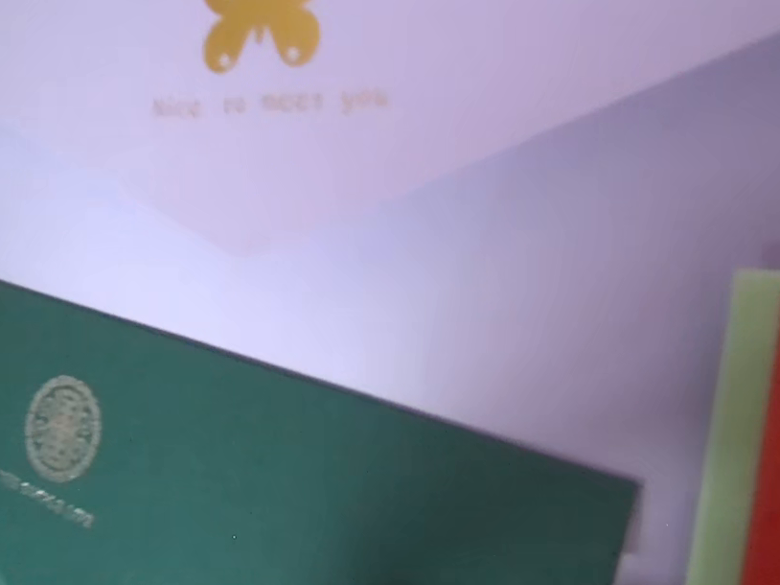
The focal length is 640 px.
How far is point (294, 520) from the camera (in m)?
0.13
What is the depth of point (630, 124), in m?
0.09
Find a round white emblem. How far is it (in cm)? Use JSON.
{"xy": [63, 412], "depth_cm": 15.2}
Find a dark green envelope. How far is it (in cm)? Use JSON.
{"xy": [300, 560], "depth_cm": 13.1}
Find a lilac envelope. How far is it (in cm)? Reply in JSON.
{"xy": [427, 156], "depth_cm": 9.9}
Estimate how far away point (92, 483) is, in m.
0.15
